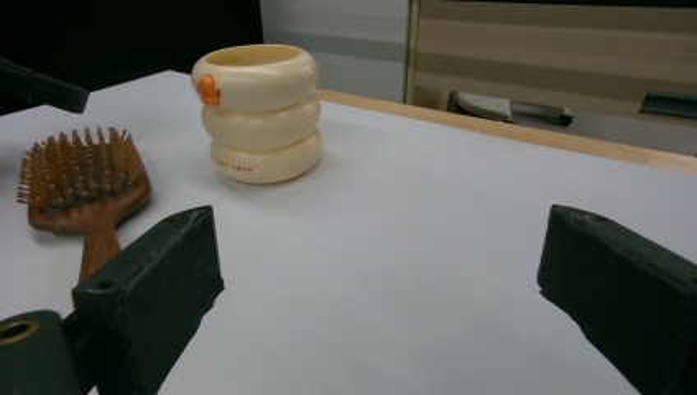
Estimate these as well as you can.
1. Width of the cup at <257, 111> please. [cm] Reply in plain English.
Just about 9.7cm.
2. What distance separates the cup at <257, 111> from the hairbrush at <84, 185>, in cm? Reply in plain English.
About 14.3cm apart.
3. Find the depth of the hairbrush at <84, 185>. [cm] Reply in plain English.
27.1cm from the camera.
